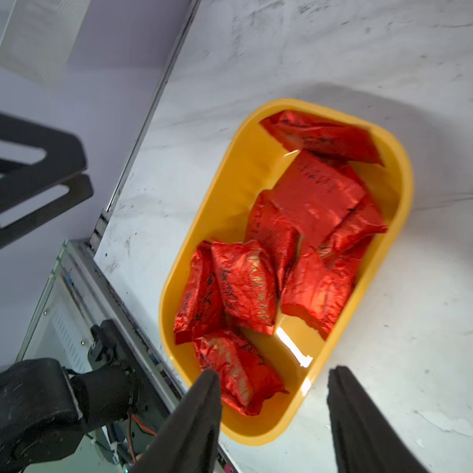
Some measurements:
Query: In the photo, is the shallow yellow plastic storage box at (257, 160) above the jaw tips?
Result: Yes.
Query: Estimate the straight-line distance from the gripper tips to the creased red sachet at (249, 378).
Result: Approximately 0.147 meters.
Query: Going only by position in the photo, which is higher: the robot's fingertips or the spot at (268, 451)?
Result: The robot's fingertips.
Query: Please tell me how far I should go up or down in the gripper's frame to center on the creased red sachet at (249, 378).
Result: 0.117 meters down.
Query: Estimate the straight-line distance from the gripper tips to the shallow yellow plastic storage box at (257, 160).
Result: Approximately 0.213 meters.
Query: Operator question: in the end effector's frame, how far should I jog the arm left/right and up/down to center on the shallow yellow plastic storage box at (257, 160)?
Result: 0.017 meters left and 0.027 meters up.
